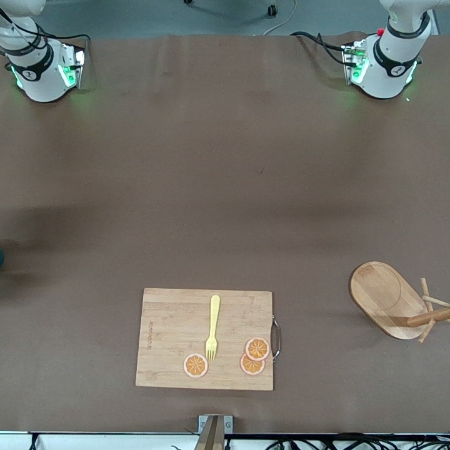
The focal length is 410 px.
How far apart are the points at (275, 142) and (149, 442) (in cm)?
86.7
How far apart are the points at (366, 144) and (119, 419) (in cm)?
100.3
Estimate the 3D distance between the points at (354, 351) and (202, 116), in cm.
78.3
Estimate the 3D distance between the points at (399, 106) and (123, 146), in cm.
84.9
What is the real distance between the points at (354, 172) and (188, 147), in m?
0.49
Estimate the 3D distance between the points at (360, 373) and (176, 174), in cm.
71.4
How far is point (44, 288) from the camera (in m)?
1.08
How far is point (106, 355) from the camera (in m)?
1.02
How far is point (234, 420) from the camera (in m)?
0.96
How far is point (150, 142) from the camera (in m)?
1.24
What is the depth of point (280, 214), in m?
1.15
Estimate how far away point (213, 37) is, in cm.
136.0
